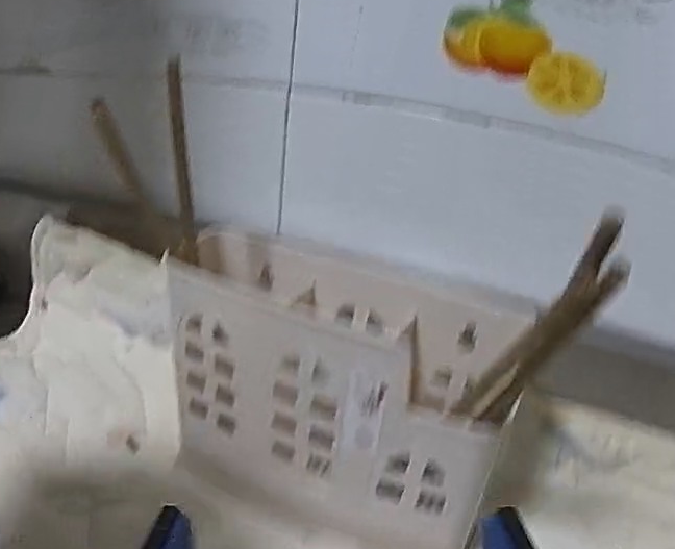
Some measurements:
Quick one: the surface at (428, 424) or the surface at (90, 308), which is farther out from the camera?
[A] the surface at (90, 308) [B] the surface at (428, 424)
A
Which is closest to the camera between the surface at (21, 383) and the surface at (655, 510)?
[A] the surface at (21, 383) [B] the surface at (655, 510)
B
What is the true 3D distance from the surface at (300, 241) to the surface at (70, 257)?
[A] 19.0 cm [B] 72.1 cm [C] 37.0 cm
A
